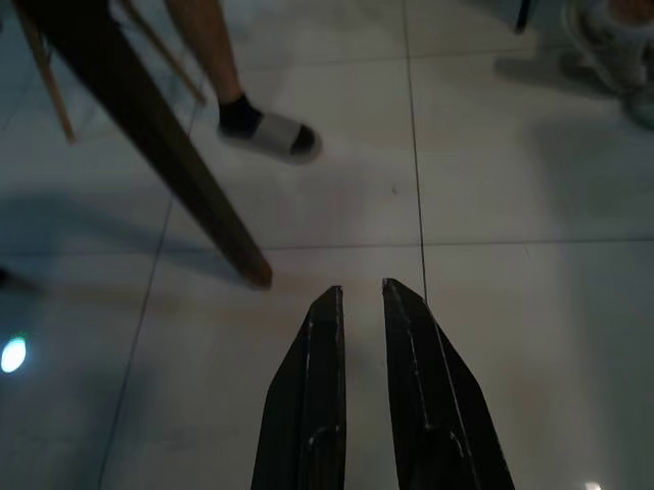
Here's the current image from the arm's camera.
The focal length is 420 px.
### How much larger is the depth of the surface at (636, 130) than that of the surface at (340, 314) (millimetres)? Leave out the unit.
761

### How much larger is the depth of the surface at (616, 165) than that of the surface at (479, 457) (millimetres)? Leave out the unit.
771

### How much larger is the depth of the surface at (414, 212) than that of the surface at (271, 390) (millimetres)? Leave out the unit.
751

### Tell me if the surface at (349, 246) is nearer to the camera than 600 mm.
no

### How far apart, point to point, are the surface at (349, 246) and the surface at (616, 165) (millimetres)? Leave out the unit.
552

